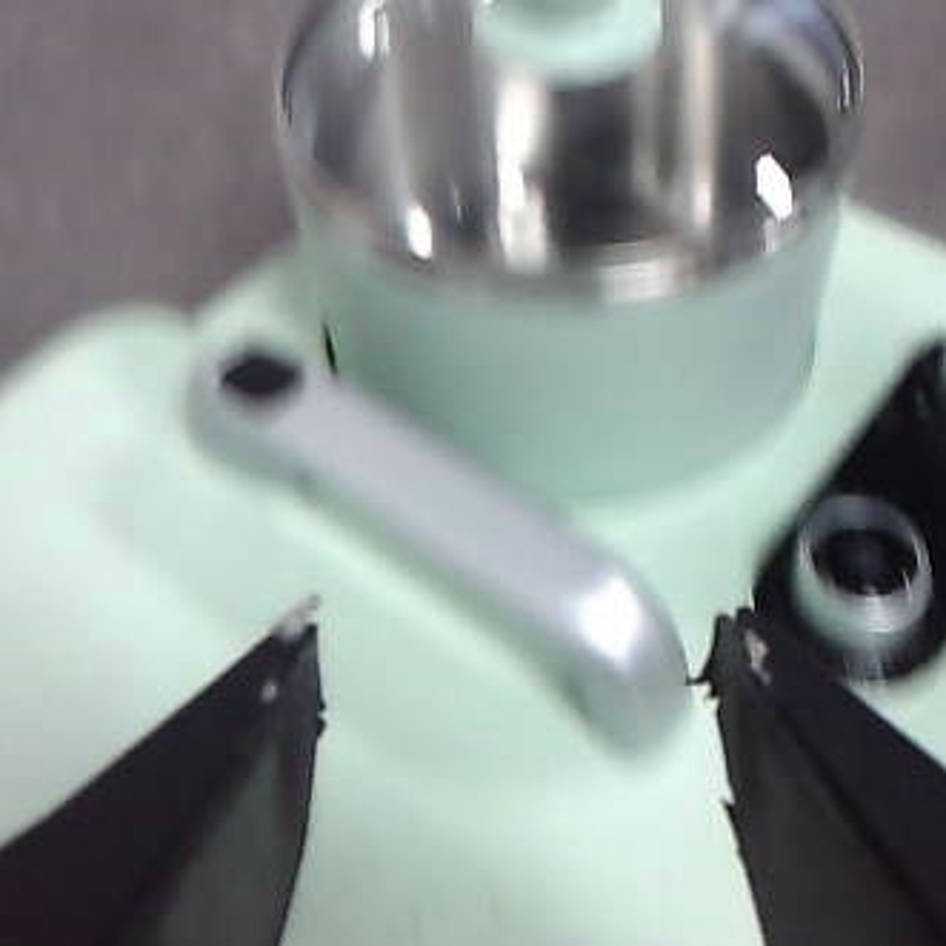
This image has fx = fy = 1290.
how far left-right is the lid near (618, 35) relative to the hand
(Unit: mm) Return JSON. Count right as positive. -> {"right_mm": 24}
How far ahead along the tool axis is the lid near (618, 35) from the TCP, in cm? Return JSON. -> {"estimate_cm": 23.1}
